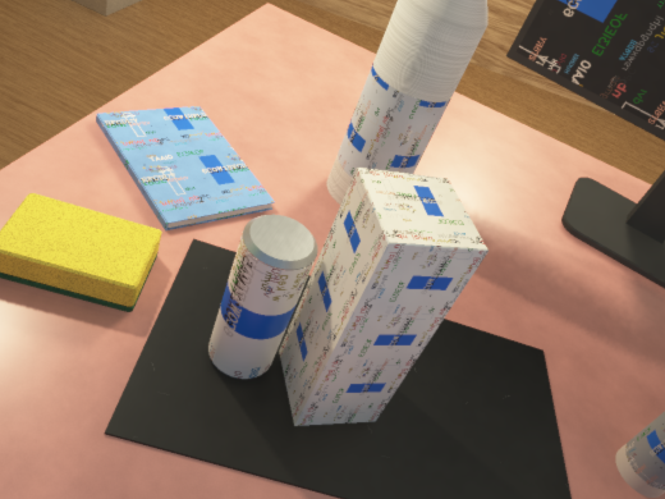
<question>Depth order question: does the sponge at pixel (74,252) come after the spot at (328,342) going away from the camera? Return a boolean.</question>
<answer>true</answer>
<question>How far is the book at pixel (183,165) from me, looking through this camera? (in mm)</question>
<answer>648</answer>
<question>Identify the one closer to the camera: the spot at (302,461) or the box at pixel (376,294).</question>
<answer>box at pixel (376,294)</answer>
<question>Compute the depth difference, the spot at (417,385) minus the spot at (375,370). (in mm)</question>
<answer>99</answer>
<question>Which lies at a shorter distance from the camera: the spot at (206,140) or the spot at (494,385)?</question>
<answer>spot at (494,385)</answer>
